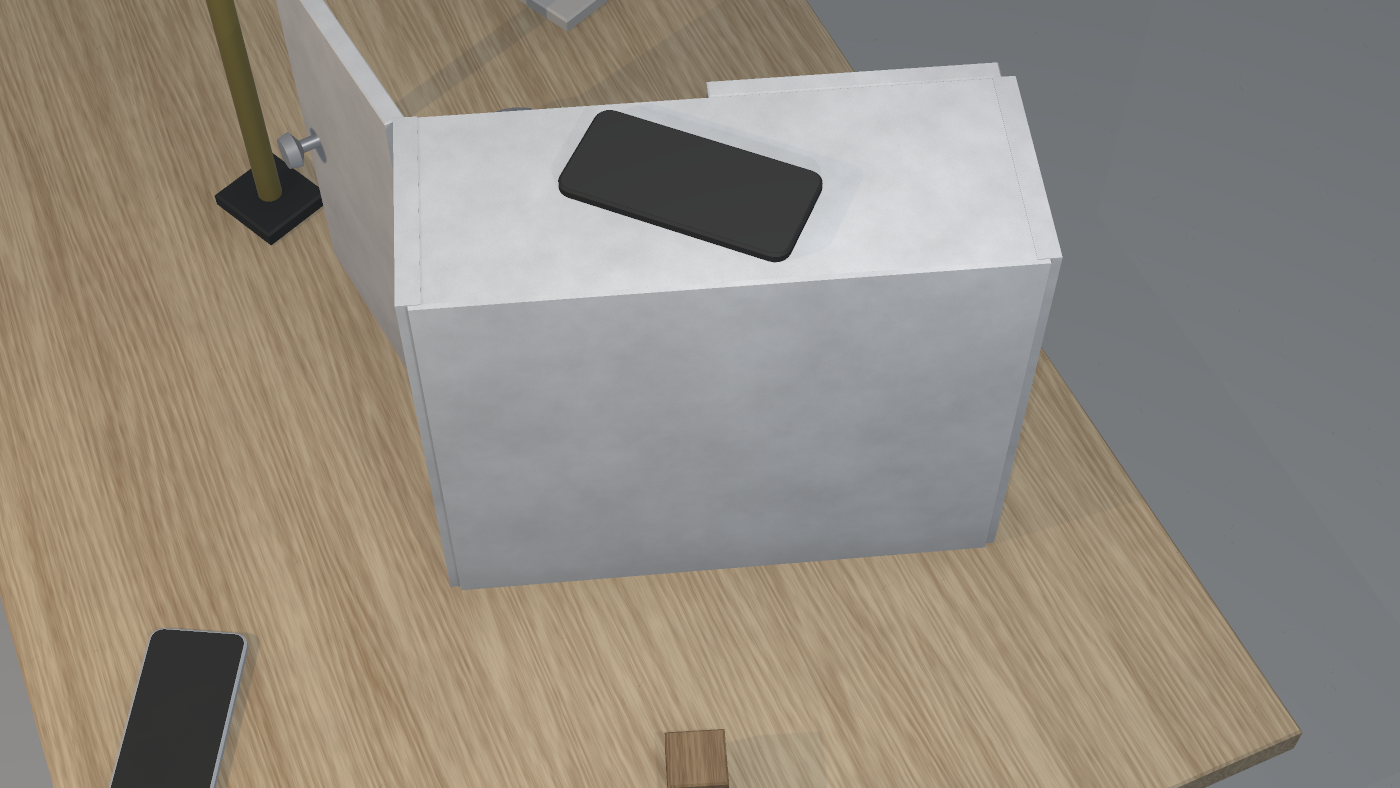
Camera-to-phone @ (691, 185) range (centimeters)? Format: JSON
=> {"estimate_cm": 123}
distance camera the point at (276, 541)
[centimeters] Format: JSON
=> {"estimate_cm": 148}
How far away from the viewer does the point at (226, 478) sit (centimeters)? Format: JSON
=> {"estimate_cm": 151}
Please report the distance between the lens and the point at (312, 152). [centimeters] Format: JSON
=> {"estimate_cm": 153}
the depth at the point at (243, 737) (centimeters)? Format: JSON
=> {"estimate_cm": 138}
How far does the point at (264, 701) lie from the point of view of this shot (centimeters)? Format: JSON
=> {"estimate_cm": 140}
